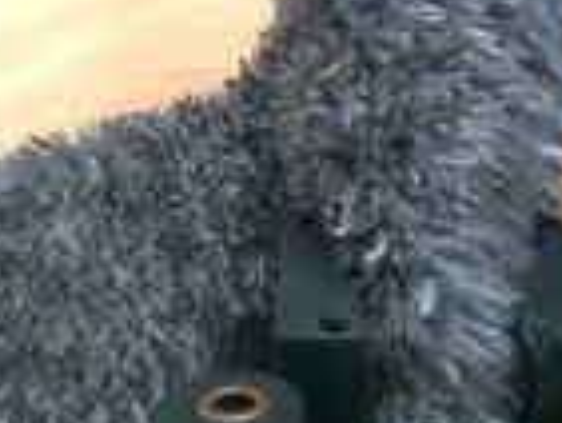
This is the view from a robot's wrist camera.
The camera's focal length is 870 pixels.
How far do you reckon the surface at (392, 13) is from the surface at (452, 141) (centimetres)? I get 1.8 centimetres.
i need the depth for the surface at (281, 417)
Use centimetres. Approximately 7.4 centimetres.
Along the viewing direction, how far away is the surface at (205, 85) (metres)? About 0.365 metres.
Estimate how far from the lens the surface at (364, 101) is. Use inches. About 4.0 inches.
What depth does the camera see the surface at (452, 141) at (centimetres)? Depth: 9.7 centimetres.
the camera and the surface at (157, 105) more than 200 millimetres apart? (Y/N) Y
